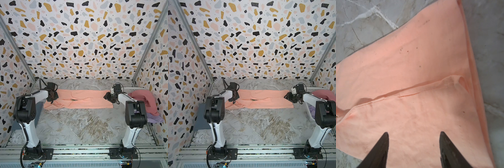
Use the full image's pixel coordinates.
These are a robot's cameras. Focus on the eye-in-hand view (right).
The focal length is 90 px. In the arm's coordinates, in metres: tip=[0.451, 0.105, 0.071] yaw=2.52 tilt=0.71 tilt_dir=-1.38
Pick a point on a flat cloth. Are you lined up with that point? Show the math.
Flat cloth: at (412, 73)
Where the gripper would land if lowered straight down: (429, 121)
Offset right in the image ≈ -0.028 m
Offset up in the image ≈ 0.065 m
Image right, in the arm's axes = (cos(yaw), sin(yaw)) = (cos(2.52), sin(2.52)) = (-0.813, 0.582)
Image up, in the arm's axes = (-sin(yaw), cos(yaw)) = (-0.582, -0.813)
Move = offset right × image right + offset up × image up = -0.028 × (-0.813, 0.582) + 0.065 × (-0.582, -0.813) = (-0.015, -0.069) m
New position = tip + move = (0.451, 0.105) + (-0.015, -0.069) = (0.436, 0.036) m
Length of the move = √((-0.015)² + (-0.069)²) = 0.071 m
Lined up (within 0.02 m)? 0.071 ≥ 0.02, so no
